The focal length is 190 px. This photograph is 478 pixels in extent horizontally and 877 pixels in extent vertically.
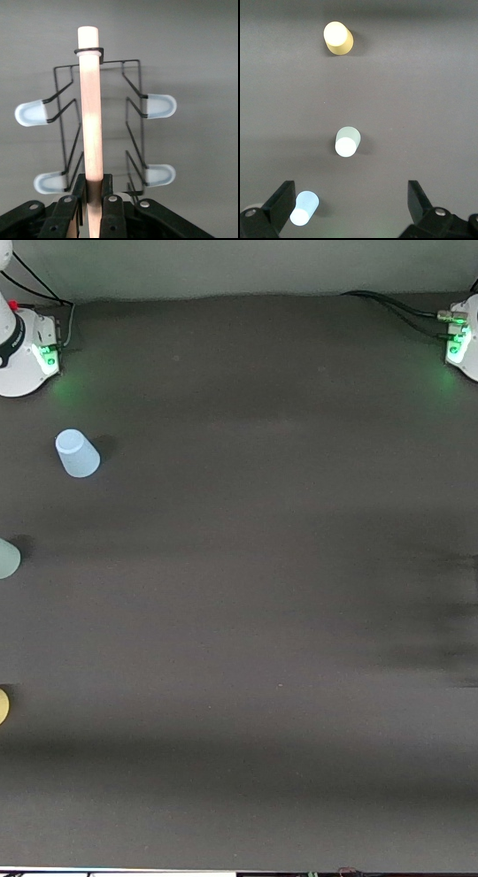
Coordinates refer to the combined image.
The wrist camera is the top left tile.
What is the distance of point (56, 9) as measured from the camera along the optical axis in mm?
331

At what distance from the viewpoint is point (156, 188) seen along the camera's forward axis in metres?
0.466

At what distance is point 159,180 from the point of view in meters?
0.162

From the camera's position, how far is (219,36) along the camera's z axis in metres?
0.374

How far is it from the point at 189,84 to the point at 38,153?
352 millimetres

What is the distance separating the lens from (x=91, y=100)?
0.133 metres

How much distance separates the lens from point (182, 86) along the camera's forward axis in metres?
0.396

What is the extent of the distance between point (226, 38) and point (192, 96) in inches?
4.88

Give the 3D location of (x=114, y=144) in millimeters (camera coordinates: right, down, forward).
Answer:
(-10, 55, 420)

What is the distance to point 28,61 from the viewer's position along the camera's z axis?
1.155 ft

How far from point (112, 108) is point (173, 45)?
0.167 m

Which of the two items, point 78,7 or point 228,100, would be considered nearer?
point 78,7

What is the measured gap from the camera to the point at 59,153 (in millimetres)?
415

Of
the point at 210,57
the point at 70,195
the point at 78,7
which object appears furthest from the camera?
the point at 210,57

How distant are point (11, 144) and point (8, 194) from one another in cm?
13.1

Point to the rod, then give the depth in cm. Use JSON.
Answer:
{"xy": [91, 114], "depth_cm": 13.5}

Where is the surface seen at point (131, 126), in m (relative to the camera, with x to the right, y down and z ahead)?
(0.026, 0.015, 0.411)
